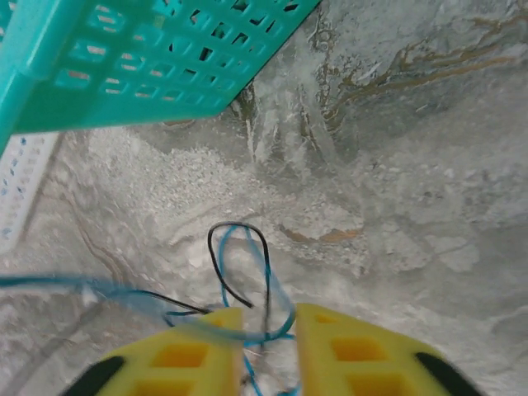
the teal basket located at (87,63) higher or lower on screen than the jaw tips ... higher
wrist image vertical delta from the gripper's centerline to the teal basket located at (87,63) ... up: 0.07 m
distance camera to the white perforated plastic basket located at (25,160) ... 0.26 m
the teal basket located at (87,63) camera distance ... 0.09 m
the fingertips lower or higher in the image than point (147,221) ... lower
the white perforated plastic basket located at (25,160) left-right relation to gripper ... left
